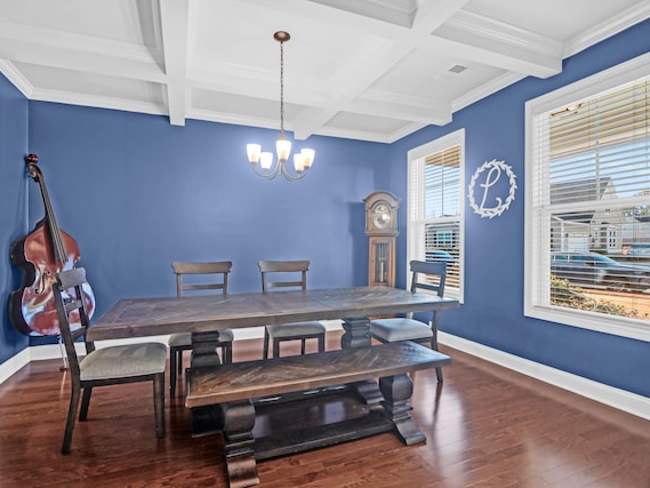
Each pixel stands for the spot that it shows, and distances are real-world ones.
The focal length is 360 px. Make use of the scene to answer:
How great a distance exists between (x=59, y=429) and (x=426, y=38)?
344 centimetres

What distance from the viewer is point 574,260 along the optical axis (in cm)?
294

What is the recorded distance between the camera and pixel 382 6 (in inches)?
90.1

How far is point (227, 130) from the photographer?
14.2 ft

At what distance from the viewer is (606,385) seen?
8.67 ft

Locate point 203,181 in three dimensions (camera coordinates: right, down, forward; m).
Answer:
(-1.42, -0.74, 4.23)

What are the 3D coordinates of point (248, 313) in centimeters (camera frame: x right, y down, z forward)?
(-46, 41, 215)

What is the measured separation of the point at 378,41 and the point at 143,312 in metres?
2.53

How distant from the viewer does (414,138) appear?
15.5 ft

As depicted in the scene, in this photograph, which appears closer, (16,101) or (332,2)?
(332,2)

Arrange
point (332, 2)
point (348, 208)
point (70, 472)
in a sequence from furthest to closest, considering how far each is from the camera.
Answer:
point (348, 208), point (332, 2), point (70, 472)

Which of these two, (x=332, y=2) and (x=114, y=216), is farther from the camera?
(x=114, y=216)

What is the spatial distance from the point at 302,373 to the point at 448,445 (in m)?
0.95

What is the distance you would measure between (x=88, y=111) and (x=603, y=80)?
463 cm

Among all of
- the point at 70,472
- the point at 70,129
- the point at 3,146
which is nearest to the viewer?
the point at 70,472

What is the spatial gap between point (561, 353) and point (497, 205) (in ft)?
4.60

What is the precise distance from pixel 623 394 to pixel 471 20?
2773 millimetres

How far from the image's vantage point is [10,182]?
10.3 feet

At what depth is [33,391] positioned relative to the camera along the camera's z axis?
2.79m

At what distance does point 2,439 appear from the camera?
2.09 meters

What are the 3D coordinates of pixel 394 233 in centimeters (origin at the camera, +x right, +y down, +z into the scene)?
(90, -13, 471)

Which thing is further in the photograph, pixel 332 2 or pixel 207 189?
pixel 207 189

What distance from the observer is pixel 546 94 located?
120 inches
